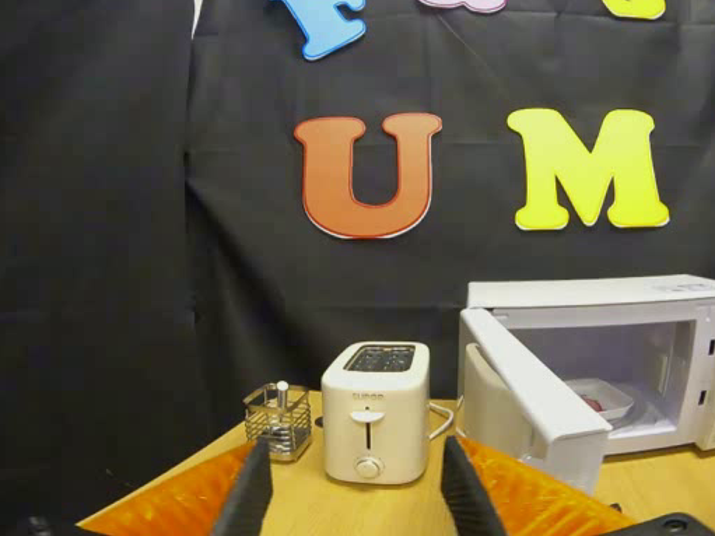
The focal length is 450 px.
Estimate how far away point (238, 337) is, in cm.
88.4
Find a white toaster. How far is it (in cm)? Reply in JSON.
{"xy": [378, 375], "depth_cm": 45.5}
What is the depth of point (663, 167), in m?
0.76
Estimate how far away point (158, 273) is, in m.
0.79
